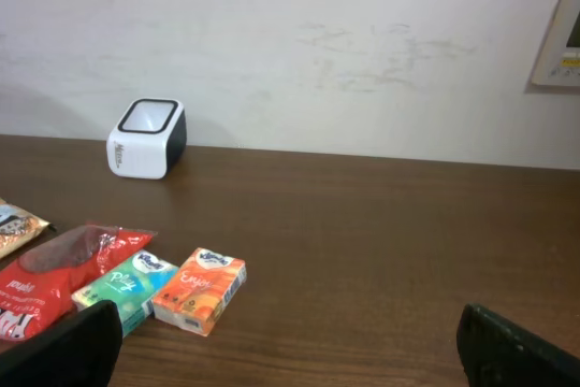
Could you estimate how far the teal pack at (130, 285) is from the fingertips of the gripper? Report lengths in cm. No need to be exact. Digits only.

24

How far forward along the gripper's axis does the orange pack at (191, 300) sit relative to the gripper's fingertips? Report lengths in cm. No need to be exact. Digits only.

15

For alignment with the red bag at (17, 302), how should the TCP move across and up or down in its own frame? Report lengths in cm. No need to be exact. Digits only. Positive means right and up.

(-21, -12)

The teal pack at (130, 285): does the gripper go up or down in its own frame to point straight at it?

down

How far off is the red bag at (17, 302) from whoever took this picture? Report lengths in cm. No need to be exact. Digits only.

27

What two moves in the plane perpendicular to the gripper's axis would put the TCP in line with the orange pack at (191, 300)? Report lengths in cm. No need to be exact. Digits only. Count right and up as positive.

(-8, -13)

